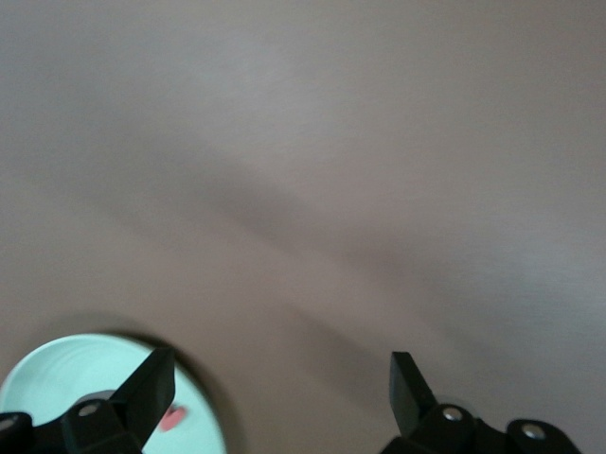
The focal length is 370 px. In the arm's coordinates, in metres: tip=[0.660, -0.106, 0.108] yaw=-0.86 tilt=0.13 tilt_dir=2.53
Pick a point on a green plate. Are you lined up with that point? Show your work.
Green plate: pixel (58, 378)
Going straight down, the gripper lands at: (311, 295)
Gap right in the image: about -0.222 m
Gap up in the image: about -0.080 m
Image right, in the arm's axes = (cos(yaw), sin(yaw)) = (cos(-0.86), sin(-0.86)) = (0.652, -0.758)
Image up, in the arm's axes = (-sin(yaw), cos(yaw)) = (0.758, 0.652)
Move = gap right * image right + gap up * image up = -0.222 * (0.652, -0.758) + (-0.080) * (0.758, 0.652) = (-0.205, 0.116) m
Target = tip + move = (0.660, -0.106) + (-0.205, 0.116) = (0.455, 0.010) m
Length of the move = sqrt((-0.205)^2 + 0.116^2) = 0.236 m
Lined up (within 0.02 m)? 0.236 >= 0.02, so no
